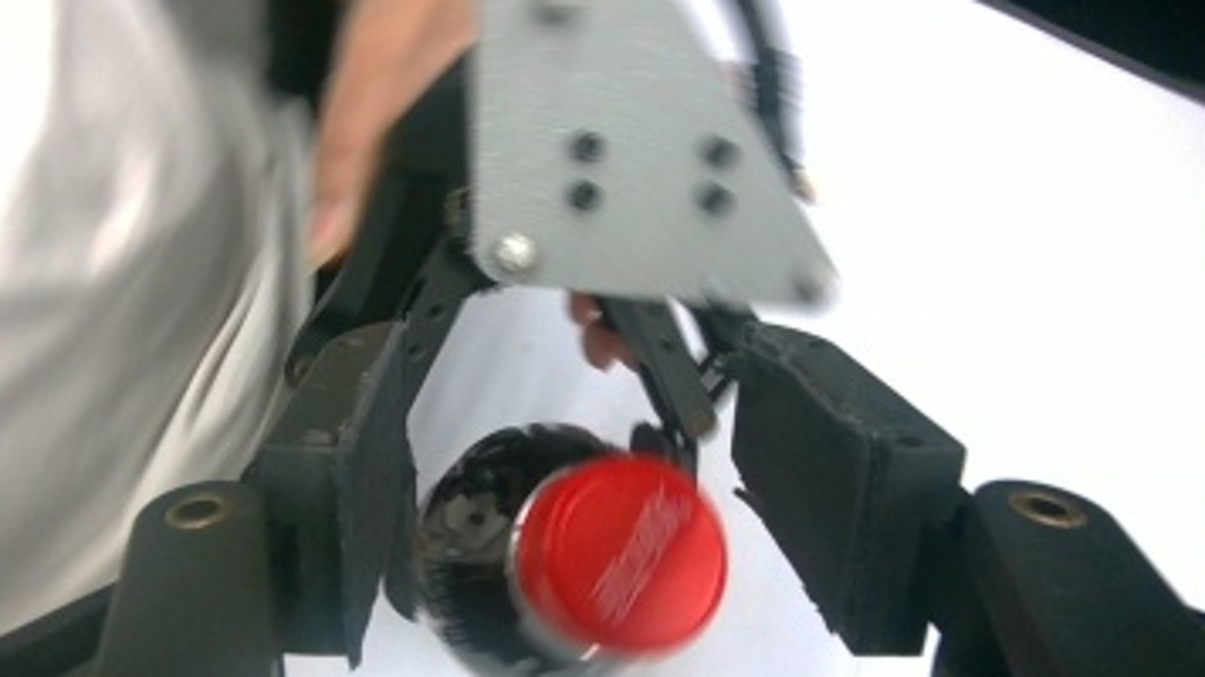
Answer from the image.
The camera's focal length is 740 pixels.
For a 64 mm opening, is the cap @ <621, 550> narrow enough? Return JSON.
=> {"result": true}
How far is the cap @ <621, 550> from me, looking through this camera in mm? No need to be exact. Return JSON.
=> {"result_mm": 122}
